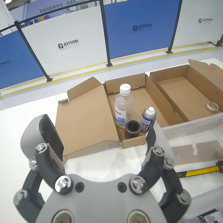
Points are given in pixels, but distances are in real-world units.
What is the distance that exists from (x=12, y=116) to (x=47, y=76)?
83.74 inches

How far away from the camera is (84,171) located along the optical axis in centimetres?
32.2

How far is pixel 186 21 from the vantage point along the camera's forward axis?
6.797 feet

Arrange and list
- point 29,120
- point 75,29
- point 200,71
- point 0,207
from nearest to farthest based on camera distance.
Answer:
point 0,207 → point 29,120 → point 200,71 → point 75,29

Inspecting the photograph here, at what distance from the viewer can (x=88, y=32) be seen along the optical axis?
188.0 centimetres

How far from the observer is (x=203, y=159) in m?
0.32

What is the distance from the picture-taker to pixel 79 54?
211.0cm

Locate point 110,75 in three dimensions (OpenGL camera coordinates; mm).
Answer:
(-28, 755, -2134)

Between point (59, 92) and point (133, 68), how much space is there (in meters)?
1.60

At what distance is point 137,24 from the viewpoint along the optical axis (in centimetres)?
197.4

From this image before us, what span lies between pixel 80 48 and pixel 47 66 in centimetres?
82.7

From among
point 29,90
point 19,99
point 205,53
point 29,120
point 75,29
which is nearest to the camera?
point 29,120

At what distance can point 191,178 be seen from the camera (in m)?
0.29

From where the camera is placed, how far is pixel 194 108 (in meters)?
0.45

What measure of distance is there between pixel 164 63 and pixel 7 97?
11.931 feet

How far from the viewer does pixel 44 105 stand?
54.0 centimetres

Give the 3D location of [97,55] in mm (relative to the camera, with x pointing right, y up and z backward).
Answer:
(-312, 1227, -2232)

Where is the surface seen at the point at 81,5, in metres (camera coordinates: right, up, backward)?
(-0.500, 1.796, -1.610)

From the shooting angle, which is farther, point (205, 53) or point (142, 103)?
point (205, 53)

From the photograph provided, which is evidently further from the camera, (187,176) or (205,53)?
(205,53)

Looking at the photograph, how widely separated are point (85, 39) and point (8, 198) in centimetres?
240.3

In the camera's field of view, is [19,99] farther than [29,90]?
No

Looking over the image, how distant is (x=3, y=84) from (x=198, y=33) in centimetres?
472.4
